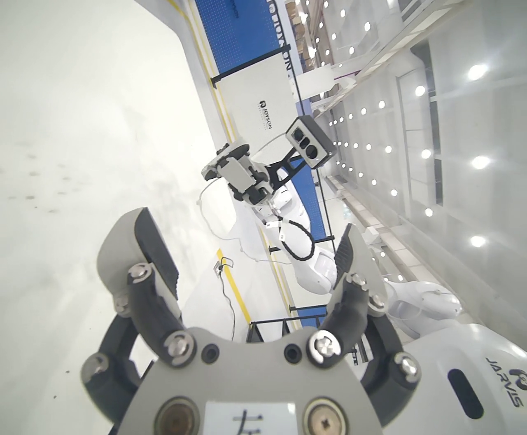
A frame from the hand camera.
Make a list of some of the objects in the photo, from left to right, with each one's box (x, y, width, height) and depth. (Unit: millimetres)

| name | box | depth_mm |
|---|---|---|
| blue barrier panel | [196, 0, 84, 73] | 2408 |
| white barrier panel | [217, 54, 81, 110] | 2683 |
| blue barrier panel | [291, 158, 35, 82] | 3045 |

